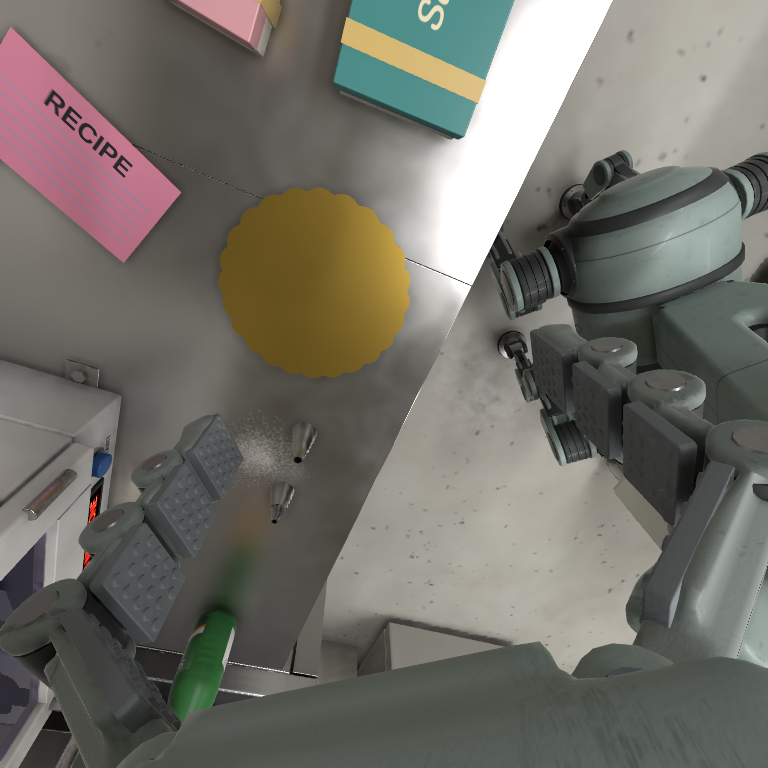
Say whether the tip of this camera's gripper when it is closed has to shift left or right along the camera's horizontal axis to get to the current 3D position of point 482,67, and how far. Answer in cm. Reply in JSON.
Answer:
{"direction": "right", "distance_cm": 6.2}

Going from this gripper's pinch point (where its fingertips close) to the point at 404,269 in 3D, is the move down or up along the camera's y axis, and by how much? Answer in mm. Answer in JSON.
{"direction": "up", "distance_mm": 100}

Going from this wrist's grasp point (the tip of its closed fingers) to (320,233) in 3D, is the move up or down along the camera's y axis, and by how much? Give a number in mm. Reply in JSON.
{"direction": "up", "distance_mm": 124}

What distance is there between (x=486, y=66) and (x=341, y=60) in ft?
0.287

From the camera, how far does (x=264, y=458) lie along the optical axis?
412 mm

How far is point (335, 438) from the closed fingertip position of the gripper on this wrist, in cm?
26.4

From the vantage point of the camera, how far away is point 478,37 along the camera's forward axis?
234 millimetres

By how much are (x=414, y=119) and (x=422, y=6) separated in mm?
54

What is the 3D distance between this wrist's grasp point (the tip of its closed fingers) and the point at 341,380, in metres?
0.229

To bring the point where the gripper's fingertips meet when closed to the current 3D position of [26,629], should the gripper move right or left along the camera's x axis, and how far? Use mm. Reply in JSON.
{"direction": "left", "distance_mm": 68}

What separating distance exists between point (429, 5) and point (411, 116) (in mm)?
53

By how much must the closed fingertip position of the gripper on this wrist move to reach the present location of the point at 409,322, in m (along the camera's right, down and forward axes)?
(0.025, -0.060, 0.203)

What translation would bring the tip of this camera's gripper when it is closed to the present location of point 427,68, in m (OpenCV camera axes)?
(0.029, -0.195, 0.090)

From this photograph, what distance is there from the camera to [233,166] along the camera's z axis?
0.293 metres

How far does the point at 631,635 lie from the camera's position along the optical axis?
2086 millimetres

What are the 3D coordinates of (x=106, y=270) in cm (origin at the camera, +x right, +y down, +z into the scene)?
(-22.5, -9.2, 32.2)

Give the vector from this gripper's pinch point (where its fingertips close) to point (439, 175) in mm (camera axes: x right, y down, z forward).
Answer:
(44, -163, 152)

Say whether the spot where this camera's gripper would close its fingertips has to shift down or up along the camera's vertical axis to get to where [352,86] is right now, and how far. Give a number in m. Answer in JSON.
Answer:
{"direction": "up", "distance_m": 0.187}

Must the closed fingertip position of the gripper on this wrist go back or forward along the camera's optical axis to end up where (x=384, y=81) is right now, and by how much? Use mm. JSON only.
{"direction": "forward", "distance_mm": 92}

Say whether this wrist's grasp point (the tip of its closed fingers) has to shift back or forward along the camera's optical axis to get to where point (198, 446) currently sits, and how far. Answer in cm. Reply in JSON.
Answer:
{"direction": "back", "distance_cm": 1.9}
